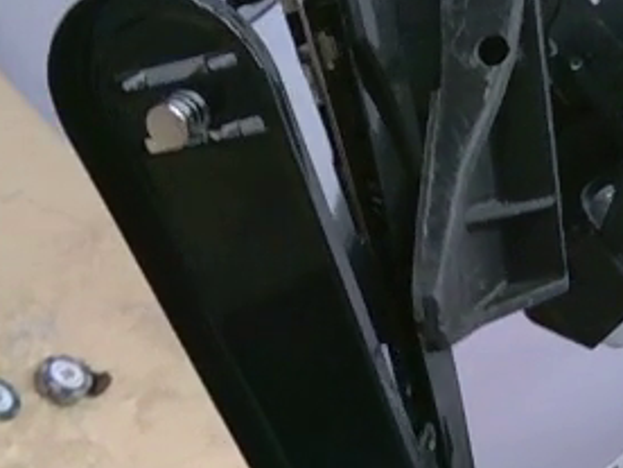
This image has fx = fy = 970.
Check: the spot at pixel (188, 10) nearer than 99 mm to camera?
no
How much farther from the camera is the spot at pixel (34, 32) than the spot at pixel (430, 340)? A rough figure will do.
about 888 mm
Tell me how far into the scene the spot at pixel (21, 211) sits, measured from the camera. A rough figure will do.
about 921 mm
